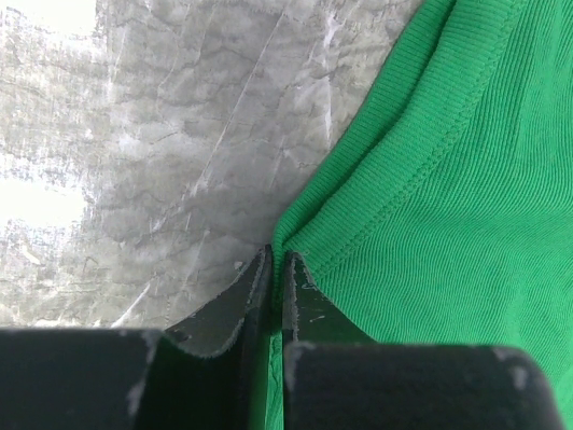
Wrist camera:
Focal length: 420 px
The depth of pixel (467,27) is 13.8 cm.
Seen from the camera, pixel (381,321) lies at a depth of 18.2 cm.
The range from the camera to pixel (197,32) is 12.4 cm.
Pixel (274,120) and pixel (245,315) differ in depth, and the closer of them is pixel (245,315).
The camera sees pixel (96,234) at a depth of 13.9 cm.
